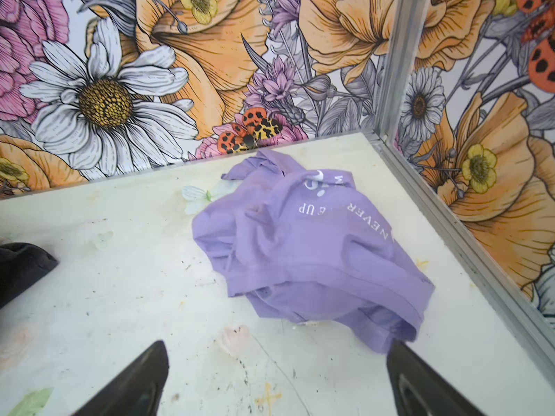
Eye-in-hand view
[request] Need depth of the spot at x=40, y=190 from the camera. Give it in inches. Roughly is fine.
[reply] The spot at x=40, y=190 sits about 22 in away.
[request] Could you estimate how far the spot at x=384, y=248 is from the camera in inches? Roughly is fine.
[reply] That's 9 in.
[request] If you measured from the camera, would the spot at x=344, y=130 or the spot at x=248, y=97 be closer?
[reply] Closer: the spot at x=248, y=97
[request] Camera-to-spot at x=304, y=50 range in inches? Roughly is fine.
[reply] Approximately 18 in.
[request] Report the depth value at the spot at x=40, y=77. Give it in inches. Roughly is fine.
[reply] The camera is 17 in from the spot at x=40, y=77.
